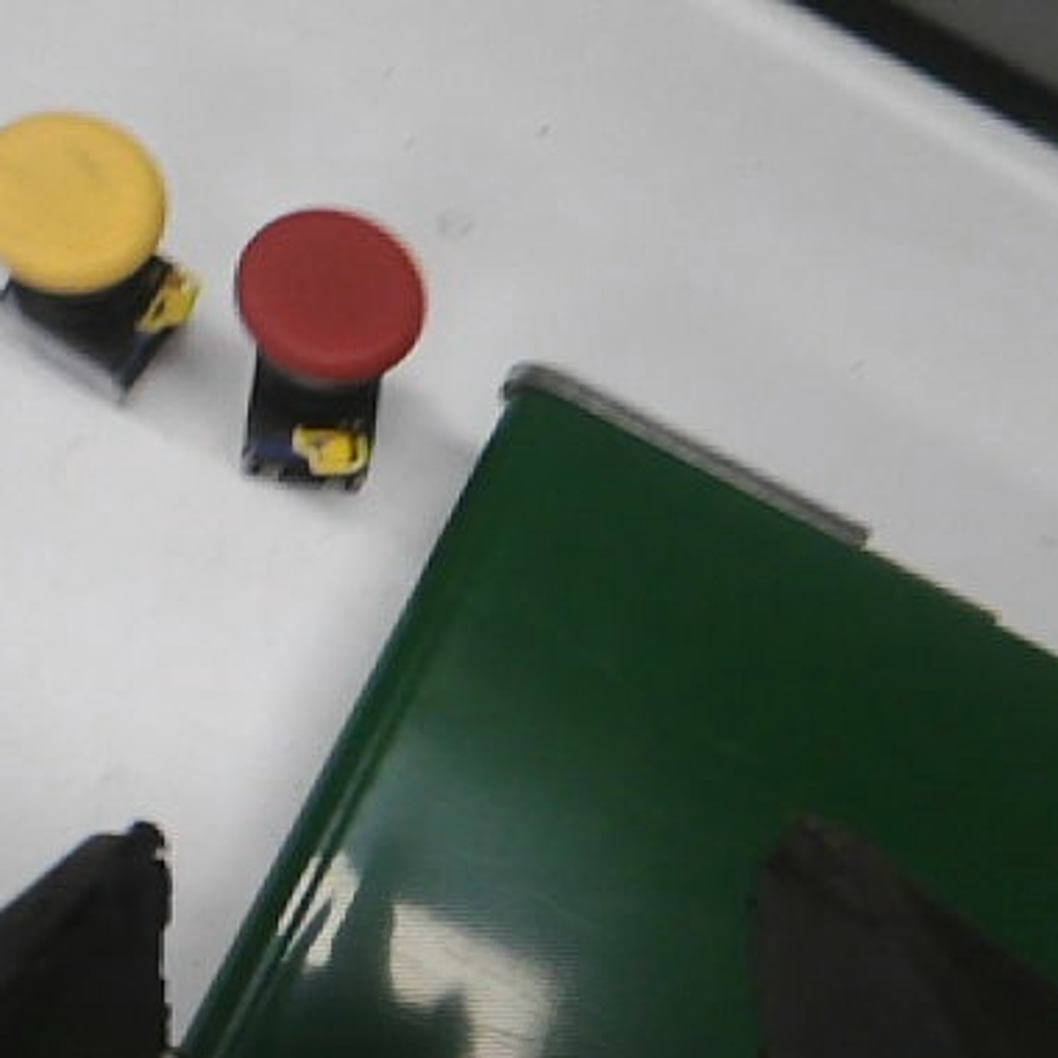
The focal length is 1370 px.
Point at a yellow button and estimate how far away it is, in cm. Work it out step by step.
Pixel: (68, 201)
Edge pixels: (5, 263), (131, 137)
Apparent span = √((131 − 5)² + (263 − 137)²) = 178 px
Real span ≈ 3.6 cm
Depth = focal length × real span ÷ apparent span = 1370 × 3.6 ÷ 178 = 27.7 cm
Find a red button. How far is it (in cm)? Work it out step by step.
Pixel: (329, 285)
Edge pixels: (238, 295), (424, 295)
Apparent span = 424 − 238 = 186 px
Real span ≈ 3.7 cm
Depth = focal length × real span ÷ apparent span = 1370 × 3.7 ÷ 186 = 27.3 cm
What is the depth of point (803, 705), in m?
0.279
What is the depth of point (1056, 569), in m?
0.375
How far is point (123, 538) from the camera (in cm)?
33.0
